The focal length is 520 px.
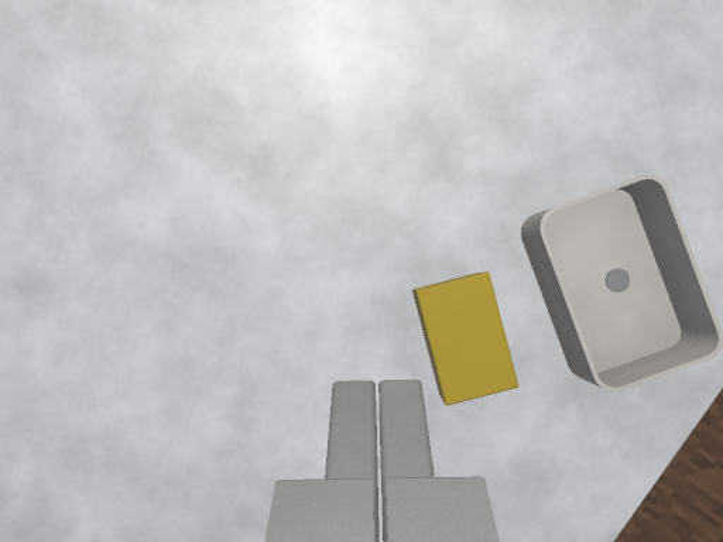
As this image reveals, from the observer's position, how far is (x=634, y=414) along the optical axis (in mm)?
443

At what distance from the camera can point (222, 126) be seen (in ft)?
1.478

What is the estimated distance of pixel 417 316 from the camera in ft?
1.465

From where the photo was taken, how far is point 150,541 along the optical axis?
0.448 metres

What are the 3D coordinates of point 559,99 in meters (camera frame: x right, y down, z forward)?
(0.169, -0.146, 0.447)

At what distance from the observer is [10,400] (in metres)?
0.450

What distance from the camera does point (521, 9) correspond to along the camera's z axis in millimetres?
448

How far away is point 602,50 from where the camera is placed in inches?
17.59

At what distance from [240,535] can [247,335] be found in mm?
171

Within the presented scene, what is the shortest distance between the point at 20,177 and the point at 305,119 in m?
0.251

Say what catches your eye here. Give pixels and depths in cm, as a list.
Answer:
- coin [617, 280]: 44.0 cm
- block [465, 338]: 40.5 cm
- bin [653, 301]: 44.1 cm

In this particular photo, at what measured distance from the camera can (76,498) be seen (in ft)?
1.472

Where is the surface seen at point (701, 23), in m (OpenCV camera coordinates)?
(0.289, -0.211, 0.446)

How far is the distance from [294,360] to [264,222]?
12.1 centimetres

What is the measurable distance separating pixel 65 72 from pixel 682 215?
54.2cm
